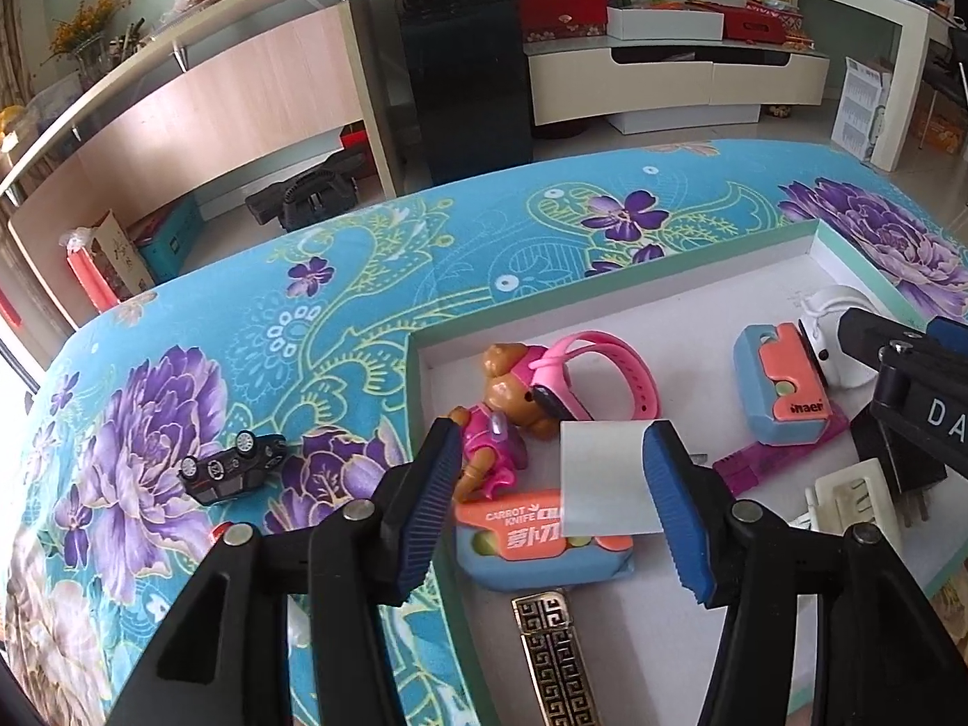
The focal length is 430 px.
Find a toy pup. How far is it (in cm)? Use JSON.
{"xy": [492, 426], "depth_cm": 17.3}
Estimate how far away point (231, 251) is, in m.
1.10
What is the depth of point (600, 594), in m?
0.15
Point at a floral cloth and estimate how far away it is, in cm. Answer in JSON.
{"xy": [287, 338], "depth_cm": 25.3}
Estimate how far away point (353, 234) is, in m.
0.32
